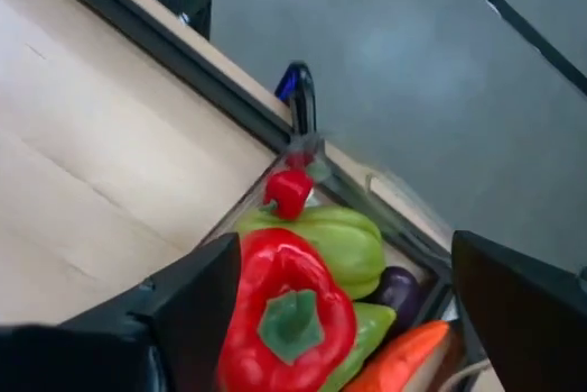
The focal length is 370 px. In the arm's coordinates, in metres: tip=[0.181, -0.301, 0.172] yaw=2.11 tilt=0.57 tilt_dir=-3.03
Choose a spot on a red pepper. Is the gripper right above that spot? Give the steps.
Red pepper: pixel (282, 306)
Where the gripper would land: (291, 252)
Offset right in the picture ≈ -0.006 m
Offset up in the picture ≈ -0.023 m
Picture right, in the arm's axes = (cos(yaw), sin(yaw)) = (cos(2.11), sin(2.11)) = (-0.513, 0.858)
Picture up, in the arm's axes = (-sin(yaw), cos(yaw)) = (-0.858, -0.513)
Move = offset right × picture right + offset up × picture up = -0.006 × (-0.513, 0.858) + (-0.023) × (-0.858, -0.513) = (0.023, 0.007) m
New position = tip + move = (0.181, -0.301) + (0.023, 0.007) = (0.204, -0.294) m
Distance to move = √(0.023² + 0.007²) = 0.024 m
Lined up (within 0.02 m)? 0.024 ≥ 0.02, so no
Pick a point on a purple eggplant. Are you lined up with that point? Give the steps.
Purple eggplant: pixel (398, 290)
Where the gripper would land: (291, 252)
Offset right in the picture ≈ 0.101 m
Offset up in the picture ≈ -0.029 m
Picture right, in the arm's axes = (cos(yaw), sin(yaw)) = (cos(2.11), sin(2.11)) = (-0.513, 0.858)
Picture up, in the arm's axes = (-sin(yaw), cos(yaw)) = (-0.858, -0.513)
Move = offset right × picture right + offset up × picture up = 0.101 × (-0.513, 0.858) + (-0.029) × (-0.858, -0.513) = (-0.027, 0.102) m
New position = tip + move = (0.181, -0.301) + (-0.027, 0.102) = (0.154, -0.199) m
Distance to move = √((-0.027)² + 0.102²) = 0.106 m
Lined up (within 0.02 m)? 0.106 ≥ 0.02, so no
